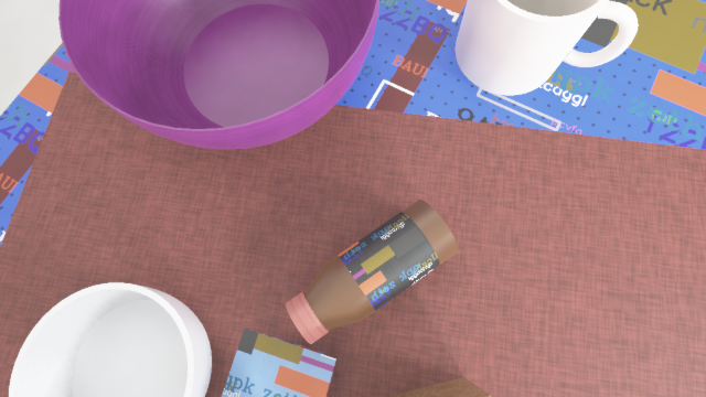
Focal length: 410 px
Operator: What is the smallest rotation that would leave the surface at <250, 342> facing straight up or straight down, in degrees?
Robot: Approx. 11°
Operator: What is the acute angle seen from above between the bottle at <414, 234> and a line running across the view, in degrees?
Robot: Approx. 34°
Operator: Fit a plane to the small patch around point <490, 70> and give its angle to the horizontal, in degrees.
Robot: Approx. 89°
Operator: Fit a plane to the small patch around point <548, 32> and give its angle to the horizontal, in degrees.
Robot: Approx. 90°
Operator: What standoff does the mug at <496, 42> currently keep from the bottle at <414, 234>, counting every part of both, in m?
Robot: Approx. 0.11 m
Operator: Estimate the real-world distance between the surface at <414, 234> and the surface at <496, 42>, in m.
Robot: Approx. 0.14 m
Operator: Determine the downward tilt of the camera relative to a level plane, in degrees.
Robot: Approx. 74°
